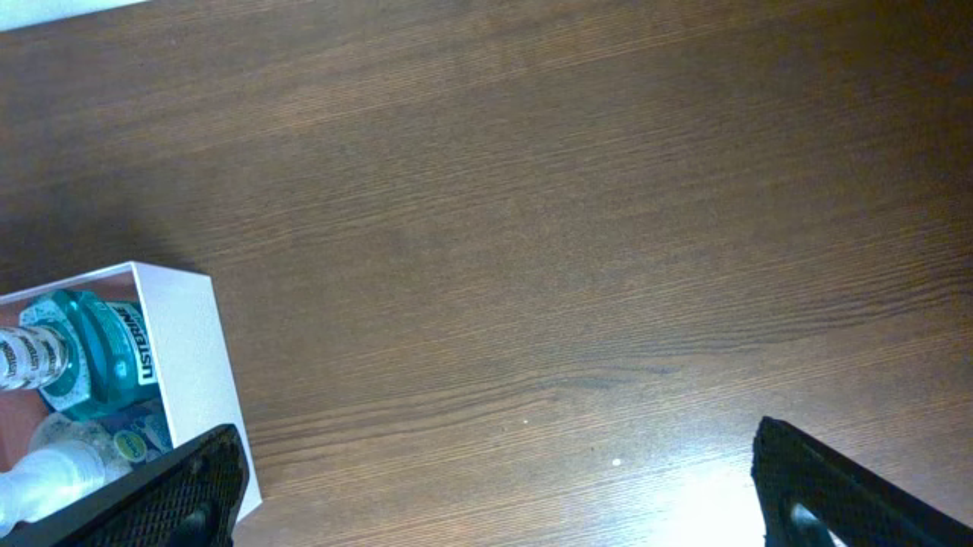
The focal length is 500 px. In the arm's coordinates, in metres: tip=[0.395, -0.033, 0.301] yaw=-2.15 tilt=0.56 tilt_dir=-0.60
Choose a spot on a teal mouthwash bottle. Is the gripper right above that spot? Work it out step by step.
Teal mouthwash bottle: pixel (76, 354)
Going straight down, the gripper lands at: (479, 365)
Error right in the image ~ -0.229 m
Error up in the image ~ 0.010 m
Image right, in the arm's axes = (cos(yaw), sin(yaw)) = (cos(-2.15), sin(-2.15)) = (-0.547, -0.837)
Image up, in the arm's axes = (-sin(yaw), cos(yaw)) = (0.837, -0.547)
Move = error right * image right + error up * image up = -0.229 * (-0.547, -0.837) + 0.010 * (0.837, -0.547) = (0.134, 0.186) m
New position = tip + move = (0.395, -0.033) + (0.134, 0.186) = (0.529, 0.153) m
Length of the move = sqrt(0.134**2 + 0.186**2) = 0.229 m
Lined up (within 0.02 m)? 0.229 >= 0.02, so no
